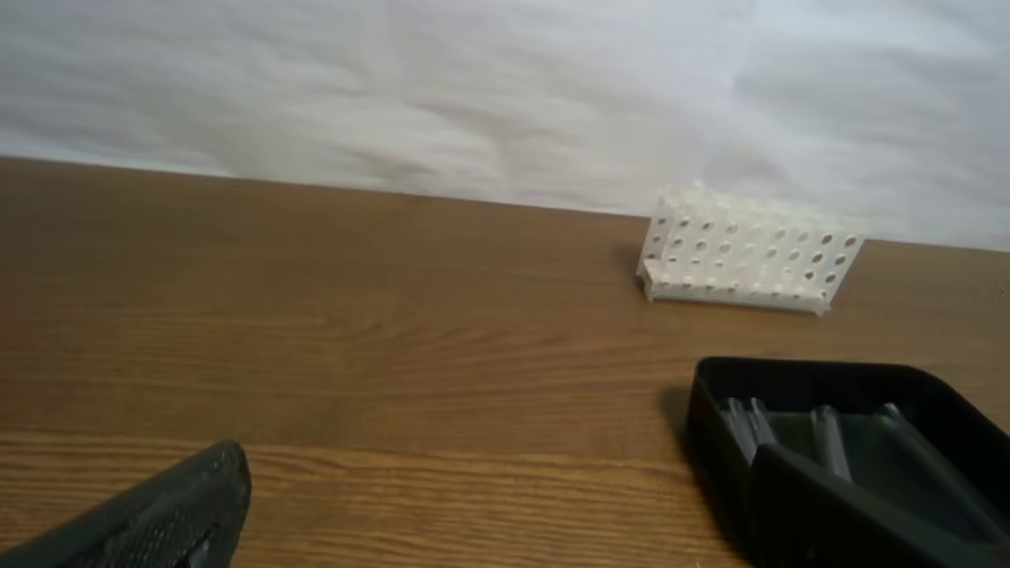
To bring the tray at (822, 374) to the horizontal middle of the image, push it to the left.
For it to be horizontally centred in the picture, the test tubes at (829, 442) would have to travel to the left.
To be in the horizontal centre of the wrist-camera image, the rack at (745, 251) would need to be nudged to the left.
